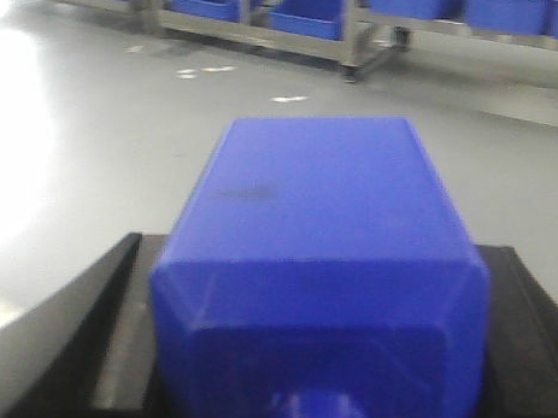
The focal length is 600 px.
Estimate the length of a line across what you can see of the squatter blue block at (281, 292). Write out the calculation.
True size ≈ 4.5 cm
Edge pixels: (152, 292), (488, 292)
Apparent size = 488 - 152 = 336 px
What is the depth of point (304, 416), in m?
0.08
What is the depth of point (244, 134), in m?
0.12
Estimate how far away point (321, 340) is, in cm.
7.5
